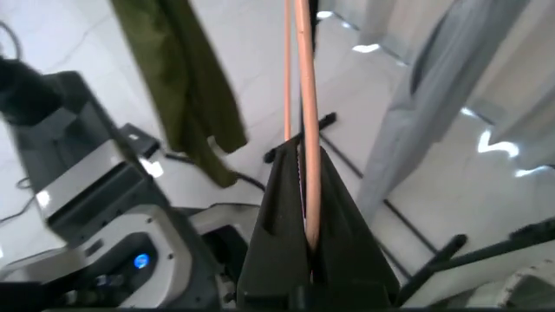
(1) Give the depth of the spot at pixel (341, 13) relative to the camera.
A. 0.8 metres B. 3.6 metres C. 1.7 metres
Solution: C. 1.7 metres
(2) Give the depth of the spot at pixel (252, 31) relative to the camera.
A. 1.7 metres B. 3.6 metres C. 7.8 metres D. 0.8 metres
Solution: A. 1.7 metres
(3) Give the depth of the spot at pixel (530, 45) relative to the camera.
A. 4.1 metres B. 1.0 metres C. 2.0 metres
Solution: B. 1.0 metres
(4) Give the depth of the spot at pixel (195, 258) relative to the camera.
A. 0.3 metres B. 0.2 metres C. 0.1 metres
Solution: A. 0.3 metres
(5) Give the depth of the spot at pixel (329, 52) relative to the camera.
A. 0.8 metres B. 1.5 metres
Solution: B. 1.5 metres
